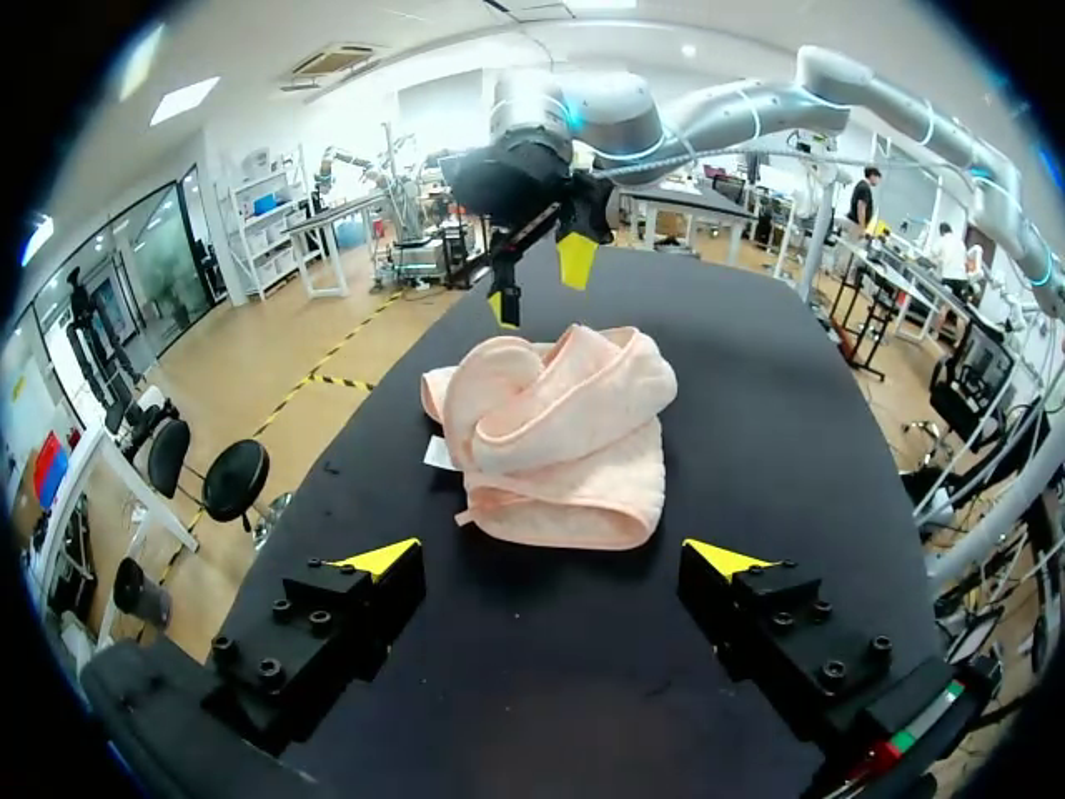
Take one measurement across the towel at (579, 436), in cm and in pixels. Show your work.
Real size: about 17.3 cm
Opposite edges: (444, 429), (661, 441)
Size in pixels = sqrt((661 - 444)^2 + (441 - 429)^2) = 217 px
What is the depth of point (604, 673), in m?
0.187
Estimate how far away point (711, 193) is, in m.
1.802
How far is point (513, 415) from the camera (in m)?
0.247
